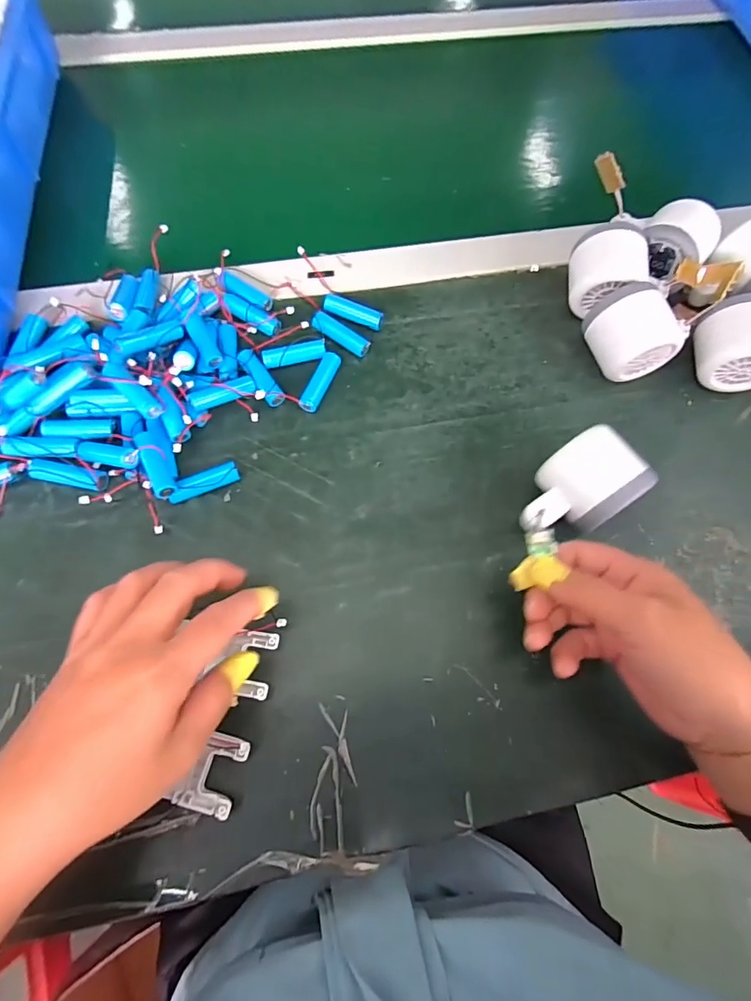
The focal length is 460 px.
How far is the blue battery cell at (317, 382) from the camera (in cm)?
36.7
